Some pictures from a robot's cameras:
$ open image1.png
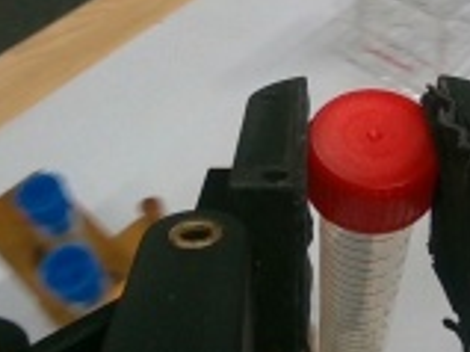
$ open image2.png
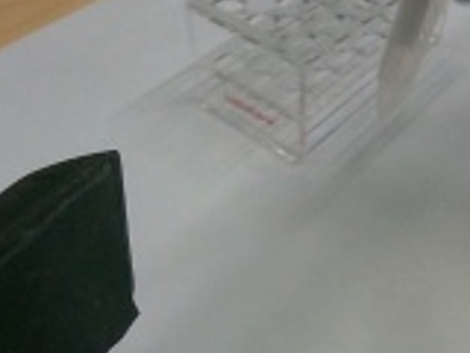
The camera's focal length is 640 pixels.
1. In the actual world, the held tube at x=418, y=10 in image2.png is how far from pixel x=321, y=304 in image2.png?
Approximately 144 mm
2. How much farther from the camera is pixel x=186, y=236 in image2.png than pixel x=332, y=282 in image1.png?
227 mm
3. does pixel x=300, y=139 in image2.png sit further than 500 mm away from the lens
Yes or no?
No
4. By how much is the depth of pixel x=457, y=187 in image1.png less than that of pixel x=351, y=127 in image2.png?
297 mm
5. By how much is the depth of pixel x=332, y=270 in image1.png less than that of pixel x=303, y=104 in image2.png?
224 mm
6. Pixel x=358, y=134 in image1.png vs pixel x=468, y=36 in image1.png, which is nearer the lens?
Pixel x=358, y=134 in image1.png
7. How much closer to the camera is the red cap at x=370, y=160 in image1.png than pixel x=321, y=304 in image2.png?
218 mm
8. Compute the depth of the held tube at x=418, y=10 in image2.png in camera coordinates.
Approximately 225 mm
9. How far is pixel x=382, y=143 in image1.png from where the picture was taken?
Approximately 83 mm
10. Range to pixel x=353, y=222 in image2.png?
Approximately 330 mm
